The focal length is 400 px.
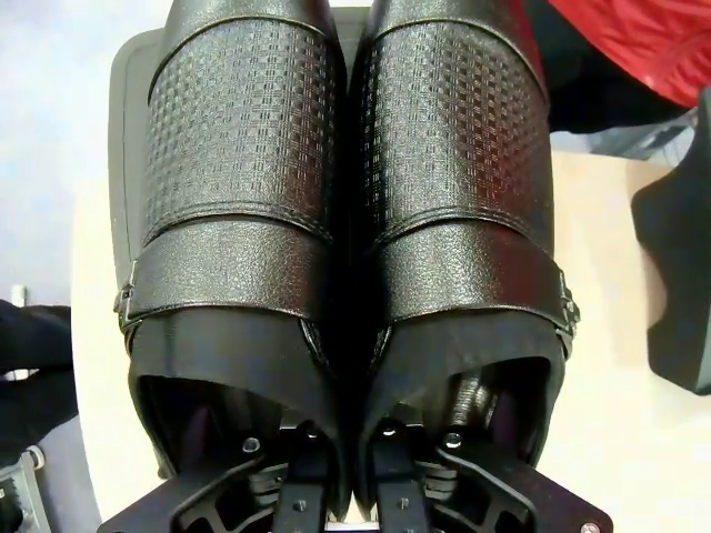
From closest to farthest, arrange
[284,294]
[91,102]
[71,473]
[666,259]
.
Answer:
[284,294]
[666,259]
[71,473]
[91,102]

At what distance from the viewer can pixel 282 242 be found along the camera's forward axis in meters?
0.107

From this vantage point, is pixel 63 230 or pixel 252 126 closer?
pixel 252 126

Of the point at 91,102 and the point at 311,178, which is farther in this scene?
the point at 91,102

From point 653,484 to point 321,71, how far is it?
0.442m

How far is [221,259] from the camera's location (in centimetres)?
10.1

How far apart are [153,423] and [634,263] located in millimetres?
373

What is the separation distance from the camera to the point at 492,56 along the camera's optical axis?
0.115 meters

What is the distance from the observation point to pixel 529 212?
0.116 meters

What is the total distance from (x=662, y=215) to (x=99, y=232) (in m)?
0.465

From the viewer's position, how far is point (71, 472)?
104.7 centimetres

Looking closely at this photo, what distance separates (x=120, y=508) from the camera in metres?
0.249

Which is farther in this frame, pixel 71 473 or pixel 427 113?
pixel 71 473

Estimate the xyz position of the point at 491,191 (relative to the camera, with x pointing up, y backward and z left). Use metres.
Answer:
(0.023, -0.111, -0.040)

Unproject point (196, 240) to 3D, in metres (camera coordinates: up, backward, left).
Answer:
(0.009, -0.103, 0.043)

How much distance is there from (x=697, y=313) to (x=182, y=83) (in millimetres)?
363

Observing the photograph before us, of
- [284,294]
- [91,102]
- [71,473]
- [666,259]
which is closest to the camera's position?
[284,294]

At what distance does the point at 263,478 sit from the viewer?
10.6 centimetres

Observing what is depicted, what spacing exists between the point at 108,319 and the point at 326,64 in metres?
0.251

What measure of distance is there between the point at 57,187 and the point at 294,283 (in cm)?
146.9

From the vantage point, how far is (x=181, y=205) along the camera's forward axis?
10.7 cm

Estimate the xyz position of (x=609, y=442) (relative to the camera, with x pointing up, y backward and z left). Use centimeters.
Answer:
(-14.9, -28.1, -22.3)

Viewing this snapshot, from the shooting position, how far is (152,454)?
258mm
